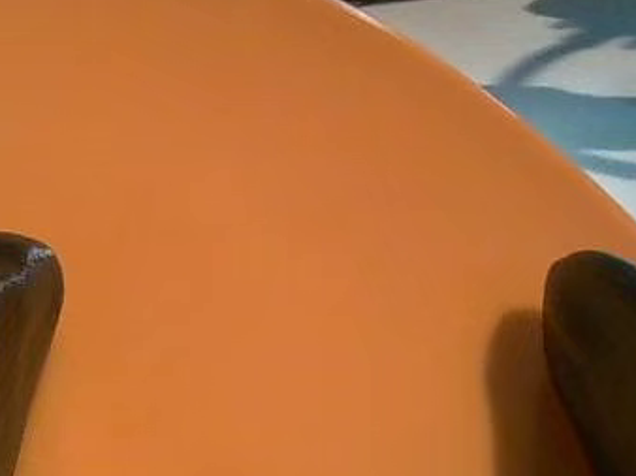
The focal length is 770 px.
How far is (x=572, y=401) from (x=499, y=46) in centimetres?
14.6

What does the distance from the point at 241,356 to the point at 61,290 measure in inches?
1.03

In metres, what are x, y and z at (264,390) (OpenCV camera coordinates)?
(-0.007, 0.020, 0.102)

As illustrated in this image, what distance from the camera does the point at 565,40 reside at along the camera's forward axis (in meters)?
0.214

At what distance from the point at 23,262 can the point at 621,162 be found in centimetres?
12.8

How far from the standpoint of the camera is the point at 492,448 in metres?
0.095

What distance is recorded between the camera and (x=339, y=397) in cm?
10.2

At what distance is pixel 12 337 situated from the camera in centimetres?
8.2

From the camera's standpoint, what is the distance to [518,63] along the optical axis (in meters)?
0.208

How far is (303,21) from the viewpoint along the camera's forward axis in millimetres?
147

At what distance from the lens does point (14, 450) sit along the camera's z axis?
8.4cm

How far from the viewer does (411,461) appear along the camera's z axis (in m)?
0.095

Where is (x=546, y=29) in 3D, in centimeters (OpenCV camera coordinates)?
(6.4, -5.9, 22.0)

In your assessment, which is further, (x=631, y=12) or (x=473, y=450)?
(x=631, y=12)

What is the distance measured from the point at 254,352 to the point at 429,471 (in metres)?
0.028

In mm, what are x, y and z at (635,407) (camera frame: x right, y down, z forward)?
(31, 17, 80)

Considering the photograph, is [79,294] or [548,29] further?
[548,29]

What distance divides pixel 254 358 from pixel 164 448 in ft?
0.057

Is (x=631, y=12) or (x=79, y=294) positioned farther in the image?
(x=631, y=12)

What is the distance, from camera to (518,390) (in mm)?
101

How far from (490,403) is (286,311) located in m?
0.030
